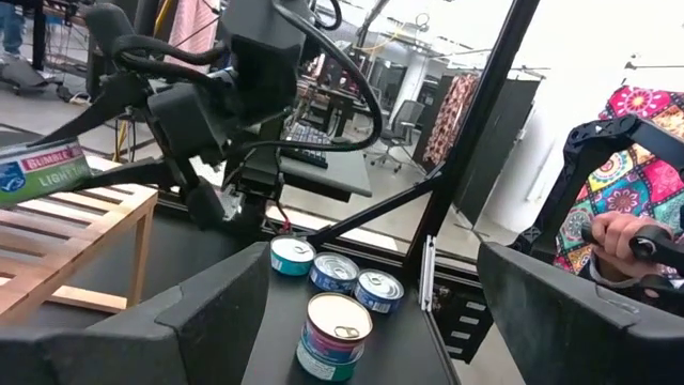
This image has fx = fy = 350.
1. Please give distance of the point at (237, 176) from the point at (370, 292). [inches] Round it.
approximately 13 in
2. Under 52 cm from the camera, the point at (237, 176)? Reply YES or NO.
NO
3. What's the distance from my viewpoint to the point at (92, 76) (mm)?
approximately 3551 mm
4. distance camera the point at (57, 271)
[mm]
approximately 239 mm
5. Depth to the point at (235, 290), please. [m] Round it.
approximately 0.08 m
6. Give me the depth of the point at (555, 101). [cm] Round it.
approximately 386 cm
